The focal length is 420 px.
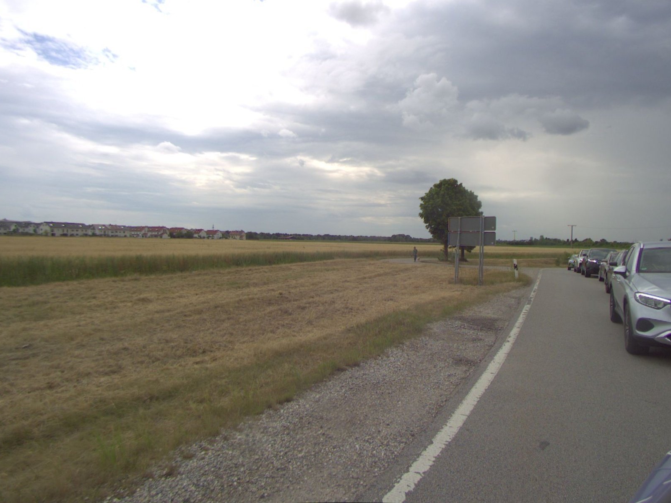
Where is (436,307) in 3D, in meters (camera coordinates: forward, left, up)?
(10.12, -2.48, -1.32)

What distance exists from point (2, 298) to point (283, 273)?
11588 millimetres

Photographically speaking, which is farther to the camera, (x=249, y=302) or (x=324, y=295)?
(x=324, y=295)

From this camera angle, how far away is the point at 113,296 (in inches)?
464

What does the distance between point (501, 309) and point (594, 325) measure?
7.75ft

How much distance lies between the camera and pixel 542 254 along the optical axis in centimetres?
6715

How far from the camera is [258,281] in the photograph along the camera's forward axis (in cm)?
1698

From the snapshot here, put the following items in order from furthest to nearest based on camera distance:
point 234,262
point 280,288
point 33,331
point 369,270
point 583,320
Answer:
point 234,262, point 369,270, point 280,288, point 583,320, point 33,331

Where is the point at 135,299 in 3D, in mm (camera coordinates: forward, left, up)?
(11368, 5372, -1246)

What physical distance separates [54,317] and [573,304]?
40.3 feet

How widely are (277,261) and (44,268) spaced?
16314 mm

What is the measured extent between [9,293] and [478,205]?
45688 millimetres

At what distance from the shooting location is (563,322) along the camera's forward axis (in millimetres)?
8097

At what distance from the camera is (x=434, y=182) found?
43444 mm

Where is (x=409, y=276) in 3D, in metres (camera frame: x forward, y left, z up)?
(20.69, -3.70, -1.21)

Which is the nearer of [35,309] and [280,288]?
[35,309]

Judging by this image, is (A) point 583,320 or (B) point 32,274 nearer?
(A) point 583,320

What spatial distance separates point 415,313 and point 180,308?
5.59 m

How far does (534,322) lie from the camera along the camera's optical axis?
8315 mm

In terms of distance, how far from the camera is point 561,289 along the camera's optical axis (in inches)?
566

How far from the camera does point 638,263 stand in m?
6.58

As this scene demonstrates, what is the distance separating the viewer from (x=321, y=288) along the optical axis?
579 inches

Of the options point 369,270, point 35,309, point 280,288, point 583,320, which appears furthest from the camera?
point 369,270
